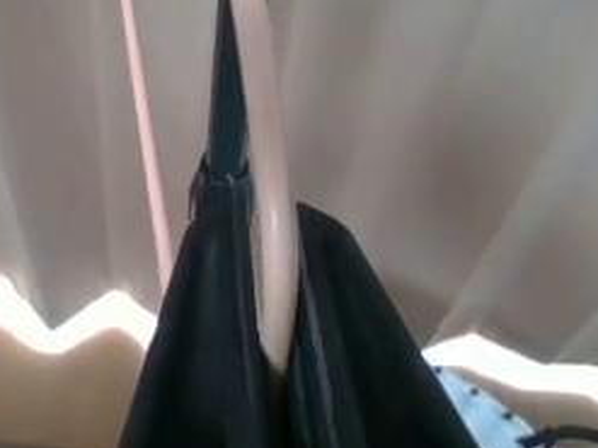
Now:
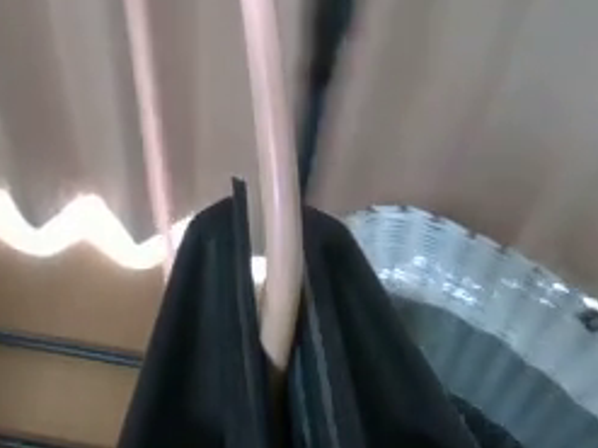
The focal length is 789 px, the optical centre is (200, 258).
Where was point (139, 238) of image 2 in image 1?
[52, 323]
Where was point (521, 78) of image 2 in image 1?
[450, 161]
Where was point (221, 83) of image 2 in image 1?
[131, 166]
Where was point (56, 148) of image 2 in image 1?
out of view
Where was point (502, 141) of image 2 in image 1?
[432, 218]
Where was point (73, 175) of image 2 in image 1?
out of view
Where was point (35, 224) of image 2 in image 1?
out of view
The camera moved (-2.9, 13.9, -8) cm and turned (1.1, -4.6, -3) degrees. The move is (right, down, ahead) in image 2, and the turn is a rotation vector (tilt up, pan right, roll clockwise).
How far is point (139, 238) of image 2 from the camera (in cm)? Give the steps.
Same point in image 1: (52, 323)
Lens distortion: small
Corrected for the turn = (52, 323) rotated by (-1.1, 4.6, 3) degrees = (113, 331)
Parallax in y = 331 − 238 = 93 px
Pixels from centre = 331 − 258 = 73 px
Depth = (focal length × move down − pixels from centre × move ahead) ÷ parallax = (789 × 13.9 − 73 × (-8)) ÷ 93 = (10967.1 − (-584)) ÷ 93 = 11551.1 ÷ 93 = 124.2 cm
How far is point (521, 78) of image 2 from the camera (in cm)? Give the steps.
Same point in image 1: (450, 161)
Lens distortion: small
Corrected for the turn = (450, 161) rotated by (-1.1, 4.6, 3) degrees = (526, 189)
Parallax in y = 189 − 78 = 111 px
Pixels from centre = 189 − 258 = -69 px
Depth = (focal length × move down − pixels from centre × move ahead) ÷ parallax = (789 × 13.9 − (-69) × (-8)) ÷ 111 = (10967.1 − 552) ÷ 111 = 10415.1 ÷ 111 = 93.8 cm
